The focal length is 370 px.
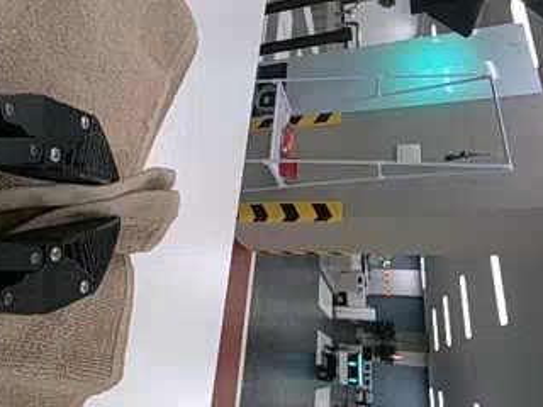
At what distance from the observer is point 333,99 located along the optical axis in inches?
94.96

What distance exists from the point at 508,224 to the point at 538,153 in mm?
389

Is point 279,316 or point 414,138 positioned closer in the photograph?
point 414,138

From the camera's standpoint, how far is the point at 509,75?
7.250ft

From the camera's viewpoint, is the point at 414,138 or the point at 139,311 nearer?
the point at 139,311

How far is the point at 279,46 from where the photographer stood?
2019 millimetres

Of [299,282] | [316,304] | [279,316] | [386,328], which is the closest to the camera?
[279,316]

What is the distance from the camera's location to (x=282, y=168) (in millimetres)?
2069

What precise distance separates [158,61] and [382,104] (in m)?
2.205

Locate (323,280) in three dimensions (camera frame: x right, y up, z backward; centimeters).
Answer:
(94.6, -143.8, -696.0)

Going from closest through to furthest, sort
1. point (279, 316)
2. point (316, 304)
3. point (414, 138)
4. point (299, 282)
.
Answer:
point (414, 138)
point (279, 316)
point (299, 282)
point (316, 304)

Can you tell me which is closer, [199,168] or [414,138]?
[199,168]

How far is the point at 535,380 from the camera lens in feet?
14.747

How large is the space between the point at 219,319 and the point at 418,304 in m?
12.970

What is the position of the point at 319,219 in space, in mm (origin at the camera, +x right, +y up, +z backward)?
(273, -93, -2157)

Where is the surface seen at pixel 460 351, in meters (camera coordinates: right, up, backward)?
(3.896, -3.076, -7.889)

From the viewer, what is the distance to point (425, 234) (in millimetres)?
2280

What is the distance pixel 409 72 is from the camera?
7.776 feet

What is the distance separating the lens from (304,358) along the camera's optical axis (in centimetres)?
512.2

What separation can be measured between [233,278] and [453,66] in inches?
79.93

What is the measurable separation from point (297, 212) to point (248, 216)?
30.8 cm

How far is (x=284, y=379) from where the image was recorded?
13.361 ft

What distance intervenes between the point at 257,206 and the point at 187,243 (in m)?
1.878
